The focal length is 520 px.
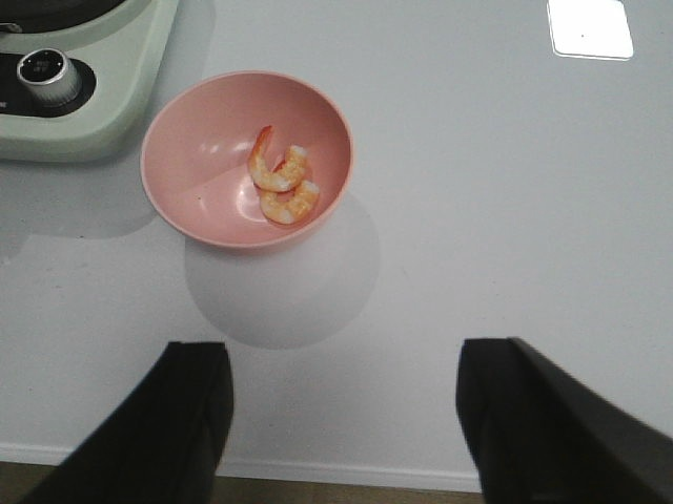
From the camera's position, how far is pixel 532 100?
0.428 meters

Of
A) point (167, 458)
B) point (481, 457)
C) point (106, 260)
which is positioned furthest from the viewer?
point (106, 260)

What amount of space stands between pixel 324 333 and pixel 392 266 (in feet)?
0.222

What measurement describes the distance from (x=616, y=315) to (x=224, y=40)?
1.232 ft

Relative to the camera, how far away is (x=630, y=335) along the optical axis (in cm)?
34.5

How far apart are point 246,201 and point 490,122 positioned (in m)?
0.206

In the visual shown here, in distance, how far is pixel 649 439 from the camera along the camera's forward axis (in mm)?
75

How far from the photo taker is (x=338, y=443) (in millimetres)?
313

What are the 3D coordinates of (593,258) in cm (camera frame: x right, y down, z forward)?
(18.4, 1.4, 36.9)

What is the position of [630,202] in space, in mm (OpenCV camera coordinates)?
(221, -28, 389)

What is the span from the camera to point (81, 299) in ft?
1.143

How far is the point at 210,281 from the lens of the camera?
0.356 m

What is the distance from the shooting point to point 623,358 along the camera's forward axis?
339 millimetres

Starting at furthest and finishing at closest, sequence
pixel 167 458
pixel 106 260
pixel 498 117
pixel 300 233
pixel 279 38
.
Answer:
pixel 279 38
pixel 498 117
pixel 106 260
pixel 300 233
pixel 167 458

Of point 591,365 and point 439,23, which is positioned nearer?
point 591,365

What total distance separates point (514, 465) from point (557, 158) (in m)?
0.370

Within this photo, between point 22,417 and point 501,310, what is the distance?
30.9 centimetres

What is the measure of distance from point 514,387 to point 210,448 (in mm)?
56

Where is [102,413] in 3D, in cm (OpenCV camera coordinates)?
(-14.0, 10.6, 31.8)

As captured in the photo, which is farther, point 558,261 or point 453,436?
point 558,261

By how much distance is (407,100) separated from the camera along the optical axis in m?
0.425

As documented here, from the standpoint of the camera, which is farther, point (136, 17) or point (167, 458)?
point (136, 17)

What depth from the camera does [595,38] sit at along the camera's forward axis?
459 millimetres
